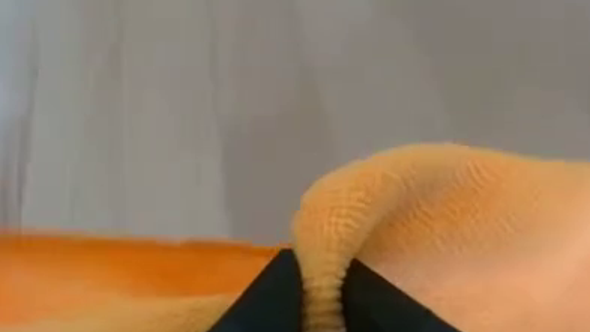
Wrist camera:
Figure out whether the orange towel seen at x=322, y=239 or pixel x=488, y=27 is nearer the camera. the orange towel seen at x=322, y=239
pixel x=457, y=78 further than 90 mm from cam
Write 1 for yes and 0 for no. 1
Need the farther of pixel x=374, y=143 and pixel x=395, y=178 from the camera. pixel x=374, y=143
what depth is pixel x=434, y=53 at around 207 mm
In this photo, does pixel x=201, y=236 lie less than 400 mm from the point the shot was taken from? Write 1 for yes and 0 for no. 1
